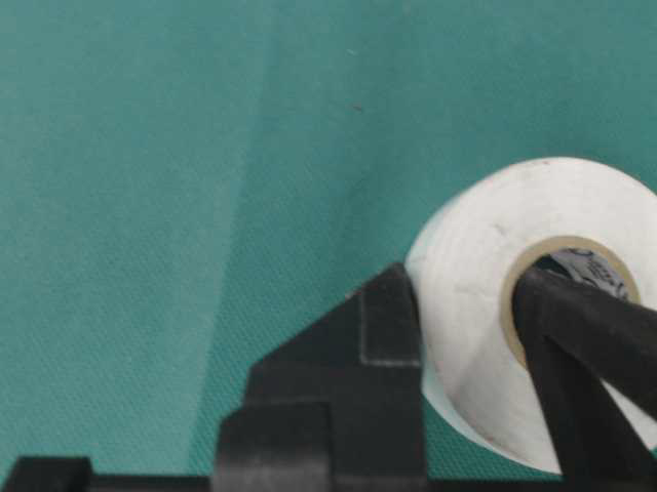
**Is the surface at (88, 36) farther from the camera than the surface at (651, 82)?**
No.

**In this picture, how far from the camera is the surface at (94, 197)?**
Approx. 16.3 centimetres.

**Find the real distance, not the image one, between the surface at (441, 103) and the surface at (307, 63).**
Approx. 3.8 centimetres.

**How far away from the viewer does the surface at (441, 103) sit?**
Approx. 18.2 centimetres.

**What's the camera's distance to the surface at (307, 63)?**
Approx. 17.7 centimetres.

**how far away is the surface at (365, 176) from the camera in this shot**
Approx. 17.6 centimetres.

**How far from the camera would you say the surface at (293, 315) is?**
Approx. 16.8 centimetres.

